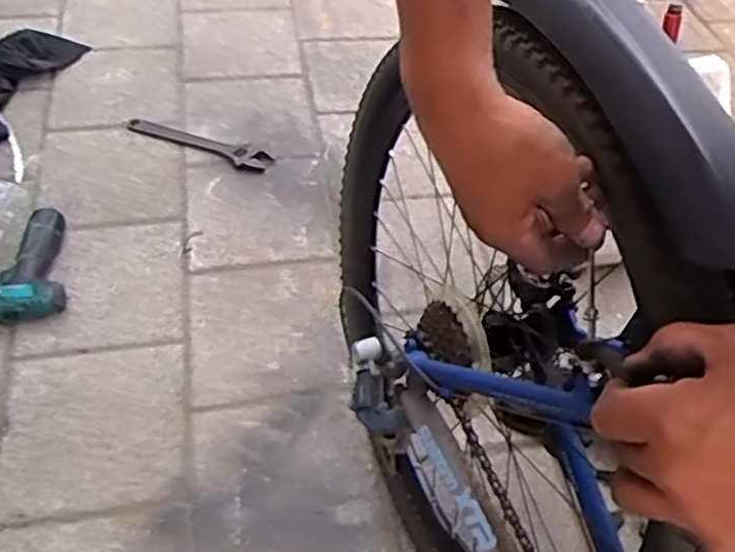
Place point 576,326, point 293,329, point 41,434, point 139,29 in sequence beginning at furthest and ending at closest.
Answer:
1. point 139,29
2. point 293,329
3. point 41,434
4. point 576,326

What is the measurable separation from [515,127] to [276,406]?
28.63 inches

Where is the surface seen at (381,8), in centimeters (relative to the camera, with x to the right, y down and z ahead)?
(3.5, -63.6, 172.9)

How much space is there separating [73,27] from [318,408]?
3.324ft

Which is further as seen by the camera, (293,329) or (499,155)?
(293,329)

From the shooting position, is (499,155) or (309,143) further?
(309,143)

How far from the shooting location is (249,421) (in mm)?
1024

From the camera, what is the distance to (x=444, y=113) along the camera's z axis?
0.407 m

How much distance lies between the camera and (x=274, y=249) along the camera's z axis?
1.228 meters

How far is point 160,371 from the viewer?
106.9 centimetres

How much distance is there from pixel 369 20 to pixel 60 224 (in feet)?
2.919

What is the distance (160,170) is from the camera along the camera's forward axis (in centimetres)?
130.3

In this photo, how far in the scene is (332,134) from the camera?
140.9 cm

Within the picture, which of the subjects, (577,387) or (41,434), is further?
(41,434)

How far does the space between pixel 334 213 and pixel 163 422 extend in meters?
0.471

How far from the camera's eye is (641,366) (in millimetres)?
395

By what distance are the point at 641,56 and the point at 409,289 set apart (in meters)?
0.759

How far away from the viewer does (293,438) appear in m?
1.014

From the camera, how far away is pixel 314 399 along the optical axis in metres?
1.055

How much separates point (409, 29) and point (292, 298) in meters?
0.797

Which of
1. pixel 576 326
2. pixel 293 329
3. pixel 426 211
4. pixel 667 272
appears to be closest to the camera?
pixel 667 272

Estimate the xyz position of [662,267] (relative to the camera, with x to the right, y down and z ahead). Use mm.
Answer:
(192, -6, 463)

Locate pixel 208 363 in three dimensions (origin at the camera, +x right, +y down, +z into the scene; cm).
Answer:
(-23.0, 12.7, 106.5)
